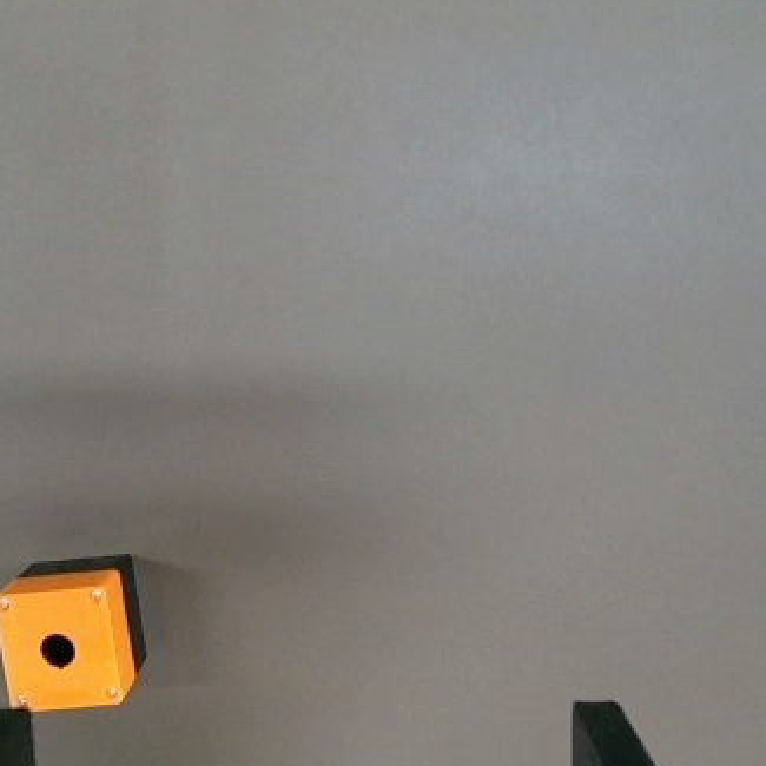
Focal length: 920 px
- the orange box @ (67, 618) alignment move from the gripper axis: 17 centimetres left / 13 centimetres down
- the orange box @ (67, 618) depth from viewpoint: 55 centimetres
